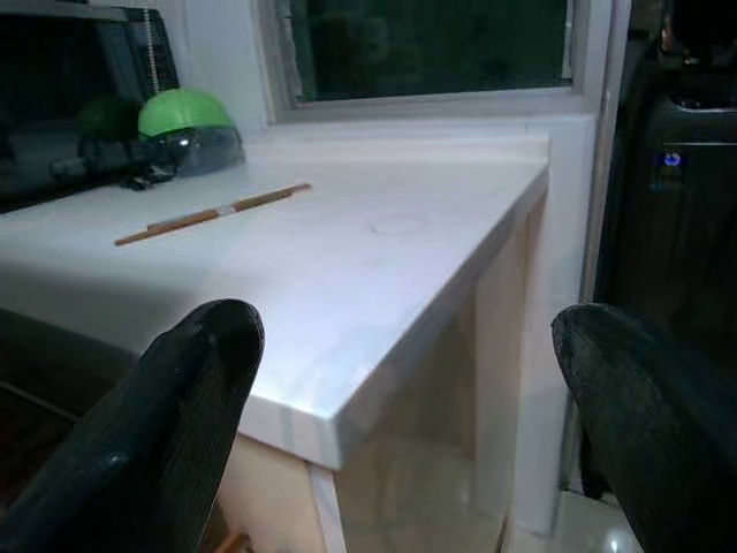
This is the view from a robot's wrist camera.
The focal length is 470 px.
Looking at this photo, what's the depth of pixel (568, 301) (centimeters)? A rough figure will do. 71 cm
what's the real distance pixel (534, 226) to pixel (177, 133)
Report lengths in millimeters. 600 mm
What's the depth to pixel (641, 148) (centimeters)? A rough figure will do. 72 cm
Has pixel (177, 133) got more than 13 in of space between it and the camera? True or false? true
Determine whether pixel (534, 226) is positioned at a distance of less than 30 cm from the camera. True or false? false
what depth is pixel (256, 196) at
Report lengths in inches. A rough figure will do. 25 in
